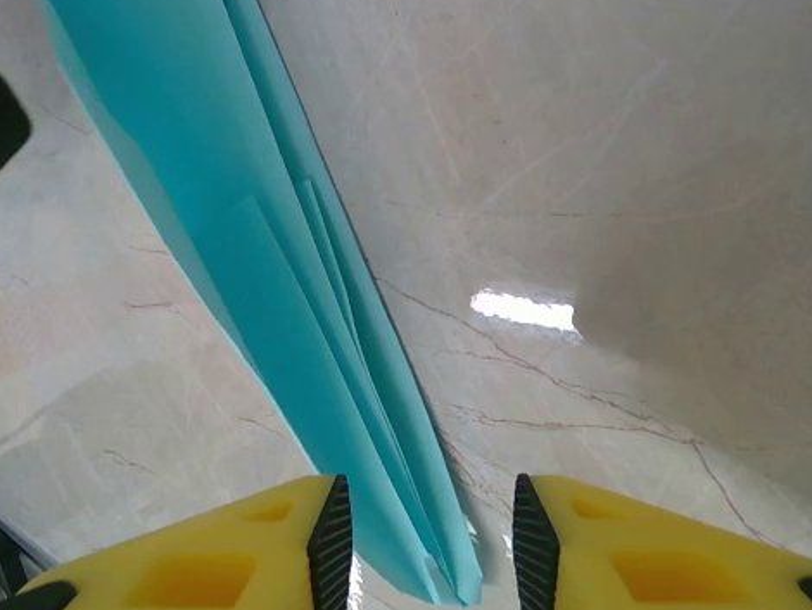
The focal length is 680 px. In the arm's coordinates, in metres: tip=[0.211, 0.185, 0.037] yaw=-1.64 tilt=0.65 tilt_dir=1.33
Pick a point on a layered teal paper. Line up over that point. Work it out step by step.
Layered teal paper: at (170, 56)
Where the gripper would land: (536, 410)
Error right in the picture ≈ -0.087 m
Error up in the picture ≈ 0.055 m
Picture right, in the arm's axes = (cos(yaw), sin(yaw)) = (cos(-1.64), sin(-1.64)) = (-0.069, -0.998)
Picture up, in the arm's axes = (-sin(yaw), cos(yaw)) = (0.998, -0.069)
Move = error right × picture right + error up × picture up = -0.087 × (-0.069, -0.998) + 0.055 × (0.998, -0.069) = (0.061, 0.083) m
New position = tip + move = (0.211, 0.185) + (0.061, 0.083) = (0.272, 0.268) m
Length of the move = √(0.061² + 0.083²) = 0.103 m
Already lined up (within 0.02 m)? 0.103 ≥ 0.02, so no
